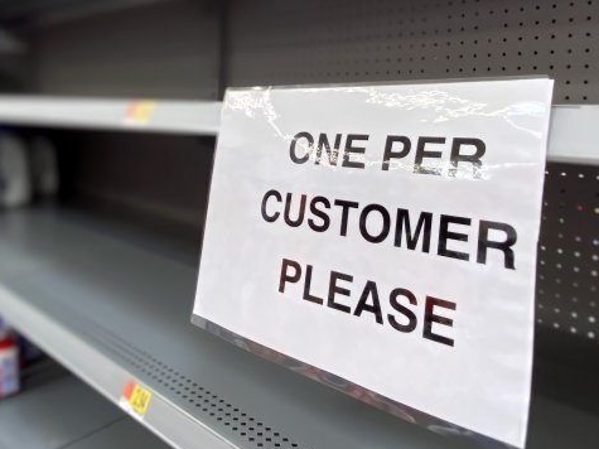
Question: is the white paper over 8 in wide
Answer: yep

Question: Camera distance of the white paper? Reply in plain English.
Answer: The camera is 18.4 in from the white paper.

